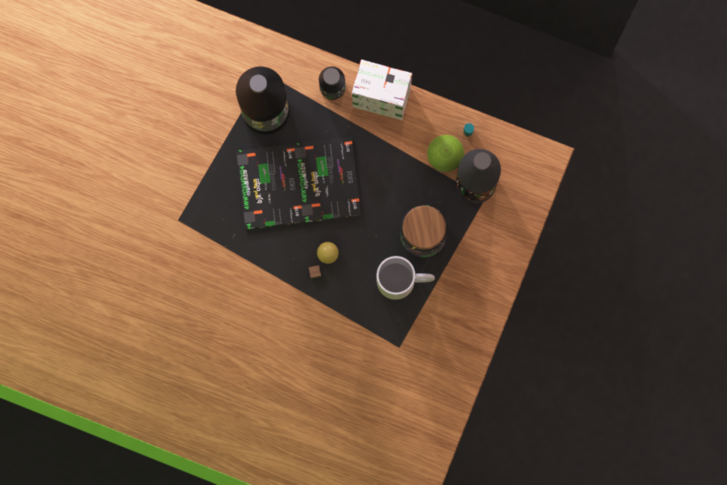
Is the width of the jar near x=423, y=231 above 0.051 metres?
yes
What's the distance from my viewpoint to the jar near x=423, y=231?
Relative to the camera, the jar near x=423, y=231 sits at a depth of 4.8 metres.
